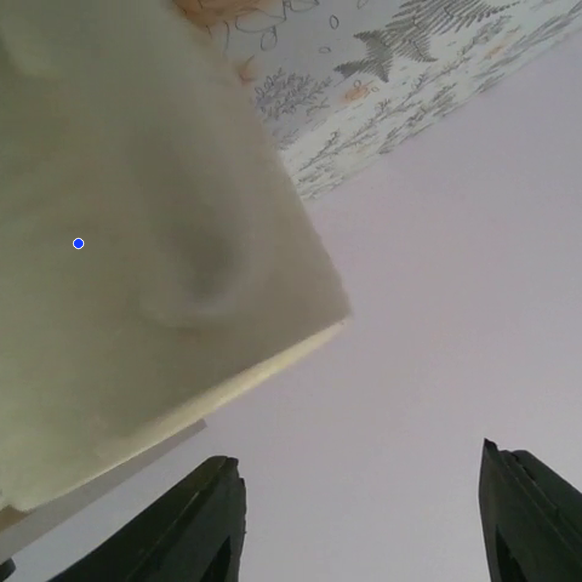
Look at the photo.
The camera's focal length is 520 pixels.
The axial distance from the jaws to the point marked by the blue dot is 1.4 centimetres.
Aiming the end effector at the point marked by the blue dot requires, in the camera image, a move up.
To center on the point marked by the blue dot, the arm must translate left.
